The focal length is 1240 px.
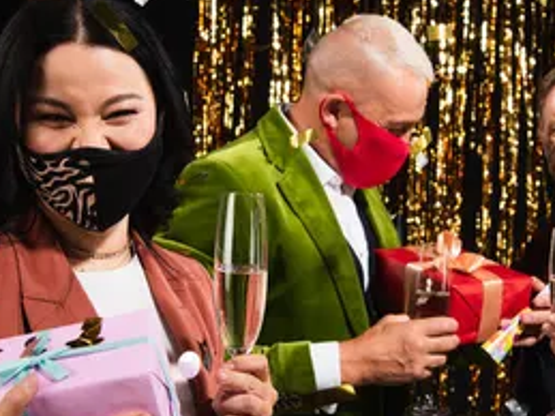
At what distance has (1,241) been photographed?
5.17 feet

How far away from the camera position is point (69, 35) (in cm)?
159

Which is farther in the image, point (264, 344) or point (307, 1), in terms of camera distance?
point (307, 1)

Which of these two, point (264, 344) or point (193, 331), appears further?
point (264, 344)

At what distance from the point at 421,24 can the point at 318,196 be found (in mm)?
2309

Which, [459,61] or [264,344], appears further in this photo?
[459,61]

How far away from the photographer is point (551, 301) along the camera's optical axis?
236 cm

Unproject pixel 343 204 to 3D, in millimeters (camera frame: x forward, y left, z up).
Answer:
(2739, -147, 7)

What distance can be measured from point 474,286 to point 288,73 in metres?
2.49

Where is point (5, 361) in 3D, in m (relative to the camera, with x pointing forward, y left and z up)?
(1.30, 0.28, -0.16)

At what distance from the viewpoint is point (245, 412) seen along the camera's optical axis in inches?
61.0

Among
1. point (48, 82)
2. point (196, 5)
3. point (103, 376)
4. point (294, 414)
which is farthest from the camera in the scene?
point (196, 5)

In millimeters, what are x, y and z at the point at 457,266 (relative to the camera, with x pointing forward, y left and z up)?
(2410, -352, -115)

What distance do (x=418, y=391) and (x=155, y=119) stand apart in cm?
115

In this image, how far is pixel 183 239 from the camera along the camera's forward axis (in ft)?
7.98

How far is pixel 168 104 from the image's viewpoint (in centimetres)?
171

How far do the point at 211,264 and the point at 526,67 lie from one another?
2.73m

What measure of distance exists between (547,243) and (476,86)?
5.85 ft

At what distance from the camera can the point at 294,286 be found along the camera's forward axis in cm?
250

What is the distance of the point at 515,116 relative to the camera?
187 inches

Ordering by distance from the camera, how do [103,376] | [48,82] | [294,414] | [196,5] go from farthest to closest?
[196,5], [294,414], [48,82], [103,376]

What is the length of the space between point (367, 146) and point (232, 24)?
7.10 ft

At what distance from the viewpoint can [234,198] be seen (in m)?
1.60
